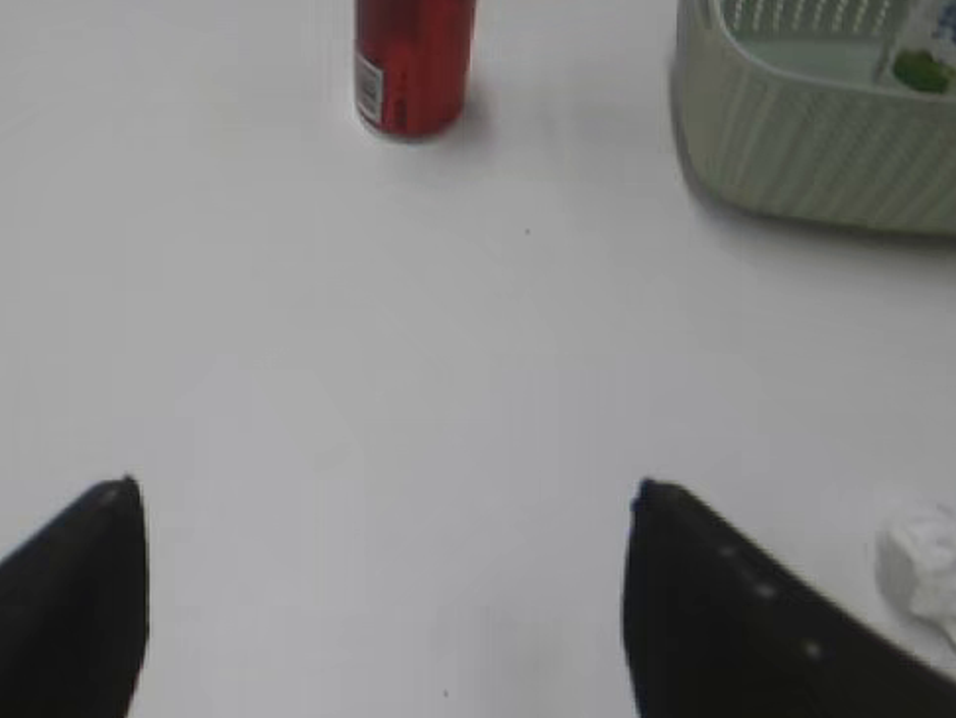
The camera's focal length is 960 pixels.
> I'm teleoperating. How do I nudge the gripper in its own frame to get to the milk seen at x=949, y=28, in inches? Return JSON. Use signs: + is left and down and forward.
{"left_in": -10, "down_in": -1, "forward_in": 14}
